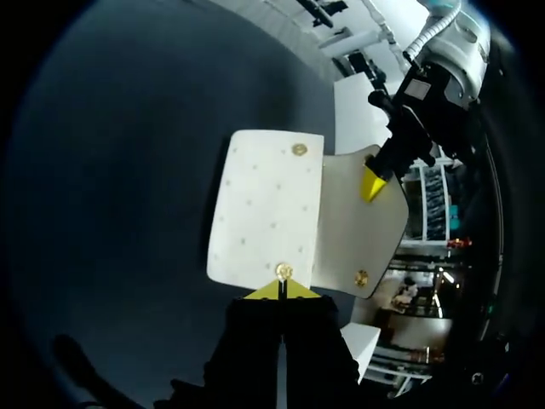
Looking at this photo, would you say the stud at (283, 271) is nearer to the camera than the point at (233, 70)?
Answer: yes
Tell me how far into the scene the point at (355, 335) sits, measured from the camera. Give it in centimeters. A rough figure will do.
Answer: approximately 50cm
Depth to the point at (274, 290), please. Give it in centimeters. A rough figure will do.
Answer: approximately 9cm
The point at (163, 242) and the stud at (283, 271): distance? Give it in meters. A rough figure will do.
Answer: approximately 0.15m
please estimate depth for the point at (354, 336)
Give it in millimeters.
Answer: approximately 499mm
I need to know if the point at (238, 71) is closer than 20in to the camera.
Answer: yes
